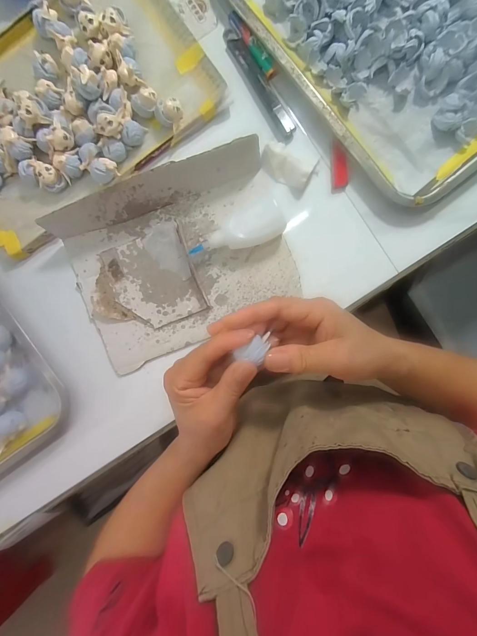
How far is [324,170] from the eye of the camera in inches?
12.97

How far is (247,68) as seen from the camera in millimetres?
328

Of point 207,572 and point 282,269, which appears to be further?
point 282,269

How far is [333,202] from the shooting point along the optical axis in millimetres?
334

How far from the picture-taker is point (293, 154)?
31.5 cm

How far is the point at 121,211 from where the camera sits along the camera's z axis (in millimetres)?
319

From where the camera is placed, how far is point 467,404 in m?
0.27

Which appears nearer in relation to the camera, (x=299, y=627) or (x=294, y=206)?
(x=299, y=627)

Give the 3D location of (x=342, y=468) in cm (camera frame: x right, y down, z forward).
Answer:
(7.8, 11.3, 22.5)

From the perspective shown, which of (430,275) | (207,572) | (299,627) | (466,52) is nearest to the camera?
(299,627)

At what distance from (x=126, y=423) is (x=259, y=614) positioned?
23.3 cm

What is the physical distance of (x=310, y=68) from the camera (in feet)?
1.05

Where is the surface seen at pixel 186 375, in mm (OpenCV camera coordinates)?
(-40, 44, 229)

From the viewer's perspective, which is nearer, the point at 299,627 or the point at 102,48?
the point at 299,627

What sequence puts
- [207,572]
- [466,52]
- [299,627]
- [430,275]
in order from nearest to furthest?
1. [299,627]
2. [207,572]
3. [466,52]
4. [430,275]

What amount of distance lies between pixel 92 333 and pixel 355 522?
0.31m

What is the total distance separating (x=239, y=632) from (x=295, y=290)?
0.27 m

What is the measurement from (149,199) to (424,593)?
372 mm

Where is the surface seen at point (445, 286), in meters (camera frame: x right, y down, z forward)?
(0.501, -0.075, 0.720)

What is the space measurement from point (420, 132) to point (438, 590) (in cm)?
39.1

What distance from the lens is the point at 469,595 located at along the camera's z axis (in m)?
0.15

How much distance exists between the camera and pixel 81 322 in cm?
34.1

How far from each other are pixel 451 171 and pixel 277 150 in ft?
0.60
